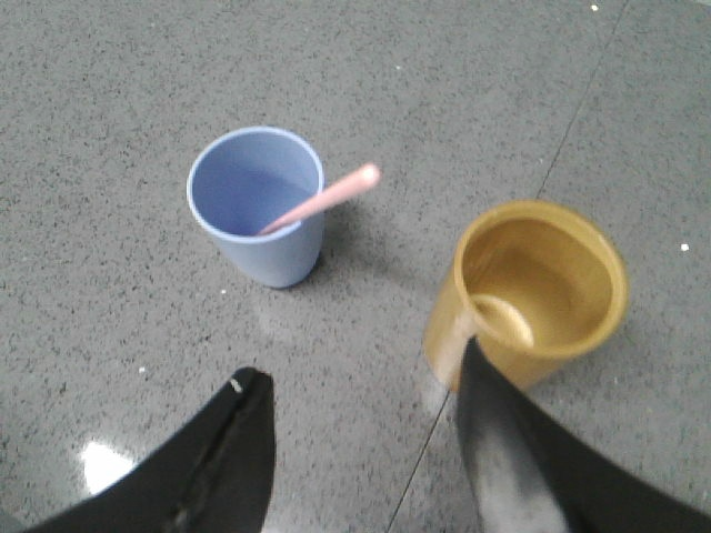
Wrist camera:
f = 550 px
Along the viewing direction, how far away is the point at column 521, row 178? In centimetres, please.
44.1 centimetres
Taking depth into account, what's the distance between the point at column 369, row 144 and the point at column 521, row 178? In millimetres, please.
126 millimetres
